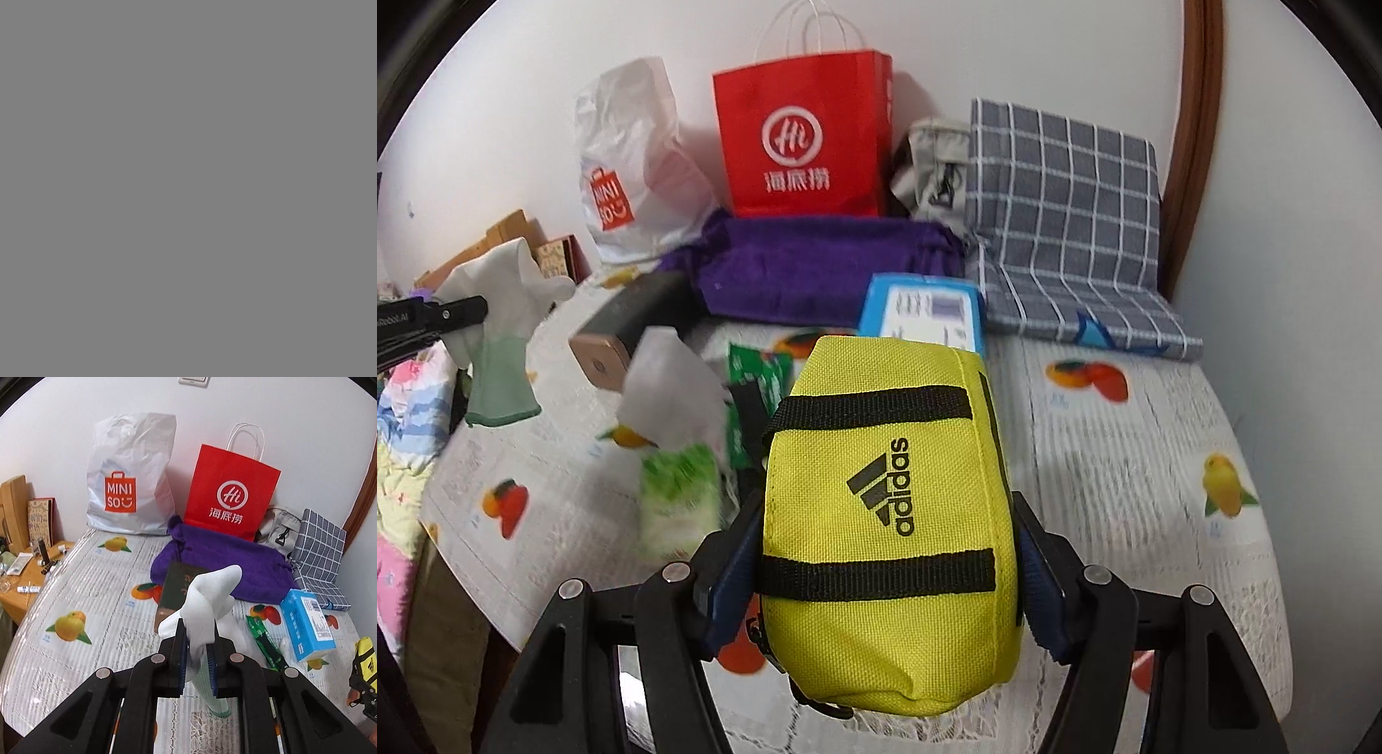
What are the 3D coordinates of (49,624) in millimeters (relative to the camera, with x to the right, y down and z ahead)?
(-240, 95, 226)

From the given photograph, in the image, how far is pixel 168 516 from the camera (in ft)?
1.587

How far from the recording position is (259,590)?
1.180 ft

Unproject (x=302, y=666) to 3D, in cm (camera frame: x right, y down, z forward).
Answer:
(22.9, 20.1, 26.2)

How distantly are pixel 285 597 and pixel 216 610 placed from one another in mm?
317

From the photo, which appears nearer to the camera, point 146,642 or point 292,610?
point 146,642

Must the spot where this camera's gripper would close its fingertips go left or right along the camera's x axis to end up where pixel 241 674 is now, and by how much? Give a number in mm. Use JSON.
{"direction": "right", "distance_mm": 17}

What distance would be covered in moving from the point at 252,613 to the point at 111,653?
28.2 centimetres

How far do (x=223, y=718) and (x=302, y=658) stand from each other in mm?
197

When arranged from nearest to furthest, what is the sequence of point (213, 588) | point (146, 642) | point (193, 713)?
1. point (213, 588)
2. point (193, 713)
3. point (146, 642)

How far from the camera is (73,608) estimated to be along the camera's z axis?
0.266 meters

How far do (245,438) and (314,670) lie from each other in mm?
655

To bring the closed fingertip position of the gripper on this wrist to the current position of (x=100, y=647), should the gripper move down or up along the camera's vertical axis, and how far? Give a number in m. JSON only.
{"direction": "down", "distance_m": 0.079}

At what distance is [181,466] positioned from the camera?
1.671 feet

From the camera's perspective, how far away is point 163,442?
316 millimetres

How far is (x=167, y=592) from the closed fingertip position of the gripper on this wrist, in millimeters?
146

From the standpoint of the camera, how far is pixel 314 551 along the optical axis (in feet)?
1.520

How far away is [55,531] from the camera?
0.644 metres

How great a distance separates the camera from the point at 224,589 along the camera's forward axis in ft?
0.415

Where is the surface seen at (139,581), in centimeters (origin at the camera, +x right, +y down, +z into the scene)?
(-10.0, 3.1, 35.4)

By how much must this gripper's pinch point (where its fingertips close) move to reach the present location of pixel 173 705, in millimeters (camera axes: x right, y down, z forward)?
(-28, 146, 60)

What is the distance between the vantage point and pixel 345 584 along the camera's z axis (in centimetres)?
57.4

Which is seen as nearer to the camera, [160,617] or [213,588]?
[213,588]

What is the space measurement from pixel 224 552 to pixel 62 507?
666 millimetres

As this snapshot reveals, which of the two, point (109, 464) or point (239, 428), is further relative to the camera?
point (239, 428)

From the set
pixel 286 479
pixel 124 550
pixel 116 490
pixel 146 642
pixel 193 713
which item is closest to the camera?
pixel 193 713

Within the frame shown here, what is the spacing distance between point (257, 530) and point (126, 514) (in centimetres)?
38.1
